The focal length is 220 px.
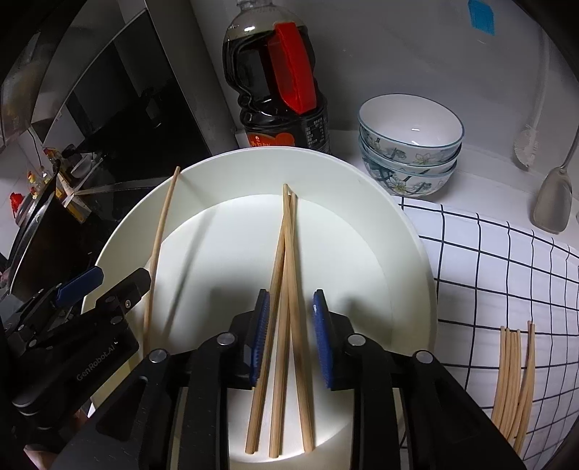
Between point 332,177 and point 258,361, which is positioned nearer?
point 258,361

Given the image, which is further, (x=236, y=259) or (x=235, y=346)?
(x=236, y=259)

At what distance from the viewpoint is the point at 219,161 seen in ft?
0.704

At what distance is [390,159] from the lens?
18.5 centimetres

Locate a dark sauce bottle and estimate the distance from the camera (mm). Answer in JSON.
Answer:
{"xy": [279, 90], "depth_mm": 184}

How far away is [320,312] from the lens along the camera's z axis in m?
0.100

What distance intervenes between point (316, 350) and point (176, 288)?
5.78 inches

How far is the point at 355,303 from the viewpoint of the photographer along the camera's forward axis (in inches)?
6.41

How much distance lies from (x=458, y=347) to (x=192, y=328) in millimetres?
237

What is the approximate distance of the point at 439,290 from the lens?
17.2 centimetres

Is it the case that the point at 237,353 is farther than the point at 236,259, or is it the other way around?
the point at 236,259

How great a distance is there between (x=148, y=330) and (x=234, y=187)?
0.174m

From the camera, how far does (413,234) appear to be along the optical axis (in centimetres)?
12.0

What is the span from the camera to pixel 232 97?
0.931 feet

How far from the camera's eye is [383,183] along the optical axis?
21.7cm

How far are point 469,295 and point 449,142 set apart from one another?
0.149m

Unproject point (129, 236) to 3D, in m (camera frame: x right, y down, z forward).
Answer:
(-0.180, -0.011, 0.200)

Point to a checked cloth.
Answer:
(507, 260)

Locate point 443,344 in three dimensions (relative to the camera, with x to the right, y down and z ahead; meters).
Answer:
(0.132, 0.085, 0.146)
